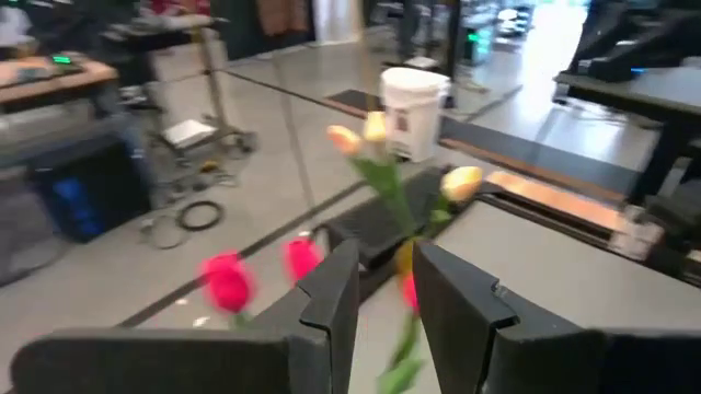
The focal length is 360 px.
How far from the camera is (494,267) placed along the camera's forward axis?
0.658 metres

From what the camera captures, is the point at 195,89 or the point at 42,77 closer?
the point at 42,77

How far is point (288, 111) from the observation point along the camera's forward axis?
3.673 meters

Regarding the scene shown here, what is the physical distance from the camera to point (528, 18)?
16.848 ft

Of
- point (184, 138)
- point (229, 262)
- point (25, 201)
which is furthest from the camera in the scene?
point (184, 138)

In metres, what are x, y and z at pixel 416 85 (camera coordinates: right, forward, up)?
(0.416, 2.330, 0.753)

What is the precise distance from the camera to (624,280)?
614 mm

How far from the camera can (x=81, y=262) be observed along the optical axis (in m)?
1.925

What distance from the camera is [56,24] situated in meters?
2.156

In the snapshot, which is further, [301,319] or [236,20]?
[236,20]

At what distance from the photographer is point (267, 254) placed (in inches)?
76.53

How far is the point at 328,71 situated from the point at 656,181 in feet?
13.989

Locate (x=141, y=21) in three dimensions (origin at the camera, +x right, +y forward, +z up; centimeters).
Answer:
(-132.0, 219.2, 111.9)

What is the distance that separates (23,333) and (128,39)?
168.7cm

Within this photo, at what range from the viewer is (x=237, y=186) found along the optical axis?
8.265 ft

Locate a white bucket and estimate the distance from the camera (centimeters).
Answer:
(415,109), 241.5 centimeters

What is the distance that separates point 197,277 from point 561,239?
1681 millimetres

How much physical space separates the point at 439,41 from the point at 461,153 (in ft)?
7.677
